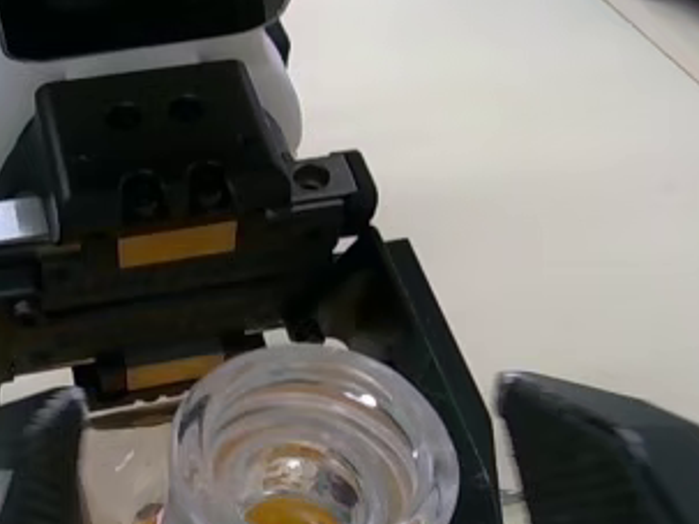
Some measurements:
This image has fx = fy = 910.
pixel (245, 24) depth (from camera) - 13 cm
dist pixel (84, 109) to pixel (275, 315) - 5 cm
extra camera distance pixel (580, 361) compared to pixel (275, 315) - 15 cm
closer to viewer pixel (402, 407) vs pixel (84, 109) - pixel (402, 407)
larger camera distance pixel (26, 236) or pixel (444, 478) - pixel (26, 236)
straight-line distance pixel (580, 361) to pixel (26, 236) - 22 cm
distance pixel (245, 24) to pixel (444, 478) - 7 cm
